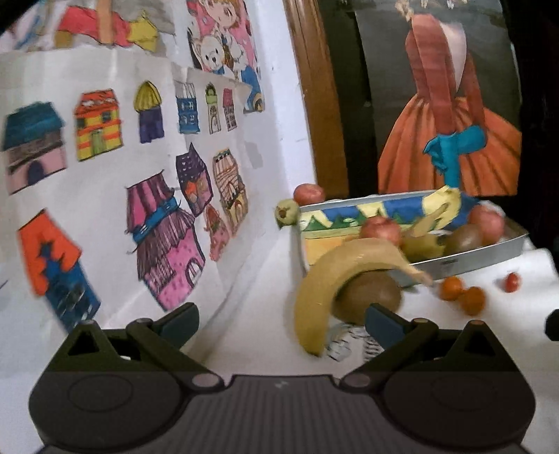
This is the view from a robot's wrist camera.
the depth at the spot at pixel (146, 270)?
183 mm

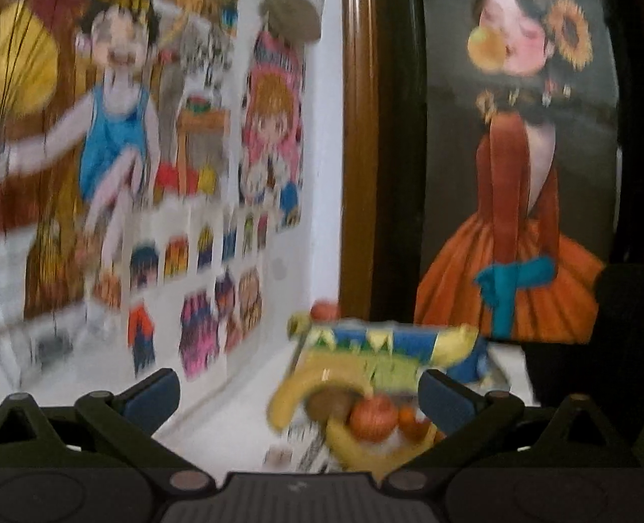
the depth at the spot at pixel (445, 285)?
1028 mm

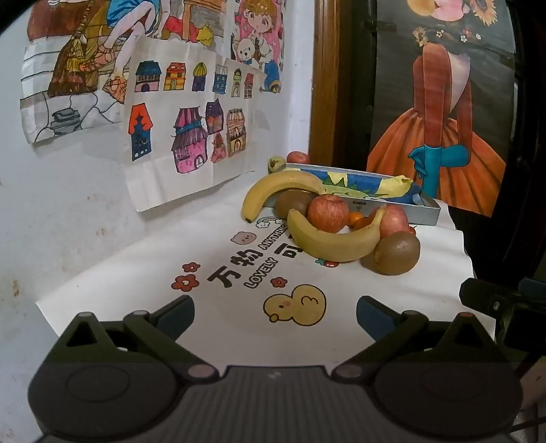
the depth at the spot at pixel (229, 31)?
374 mm

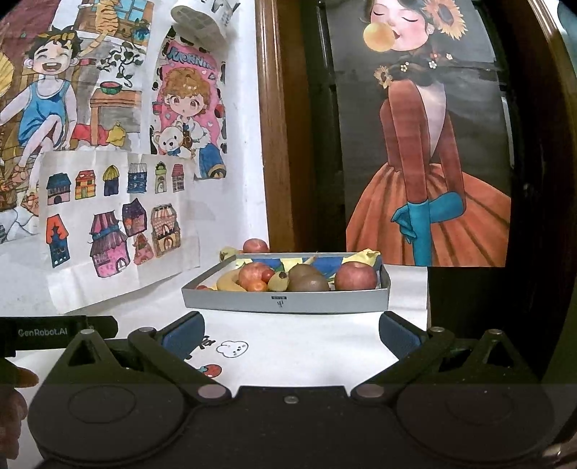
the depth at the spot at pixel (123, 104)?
385 mm

